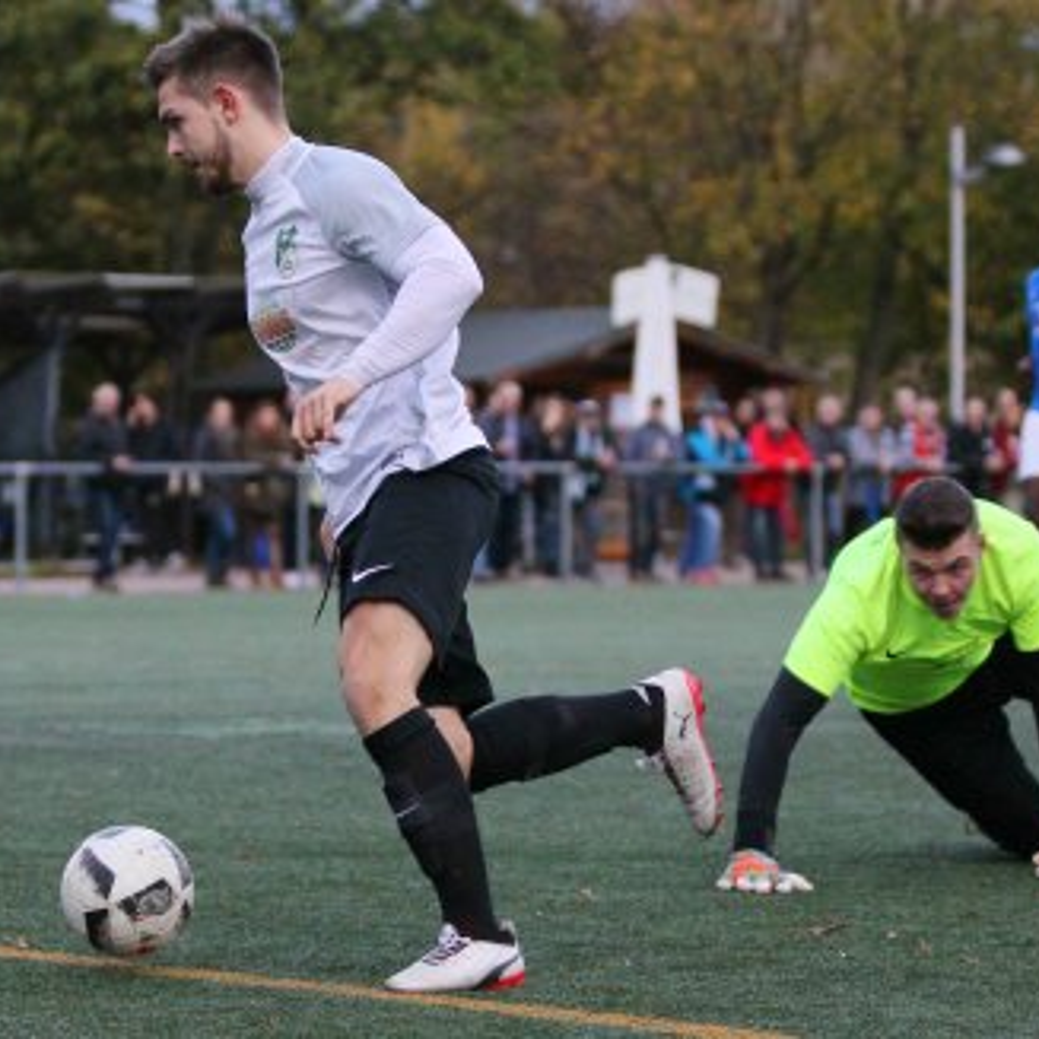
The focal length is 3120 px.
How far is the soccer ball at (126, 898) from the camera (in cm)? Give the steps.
Edges: (58, 891), (195, 891)
Real size ≈ 27.9 cm
Size in the image = 195 - 58 = 137 px
Distance from the camera = focal length × real size / size in the image = 3120 × 27.9 / 137 = 635.4 cm
